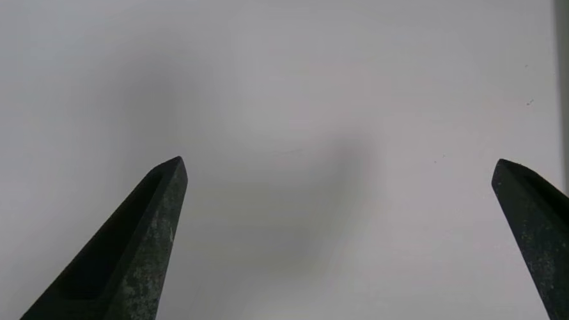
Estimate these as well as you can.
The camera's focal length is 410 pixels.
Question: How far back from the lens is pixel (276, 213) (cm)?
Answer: 22.4

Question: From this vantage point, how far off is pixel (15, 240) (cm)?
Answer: 24.8

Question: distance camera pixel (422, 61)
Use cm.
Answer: 22.5

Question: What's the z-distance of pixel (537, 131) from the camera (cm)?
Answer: 20.7

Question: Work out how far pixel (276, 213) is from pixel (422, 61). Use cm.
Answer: 11.5

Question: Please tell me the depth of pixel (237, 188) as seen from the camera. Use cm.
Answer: 23.0

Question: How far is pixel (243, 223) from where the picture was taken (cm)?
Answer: 22.6

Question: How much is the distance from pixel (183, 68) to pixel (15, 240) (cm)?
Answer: 14.2

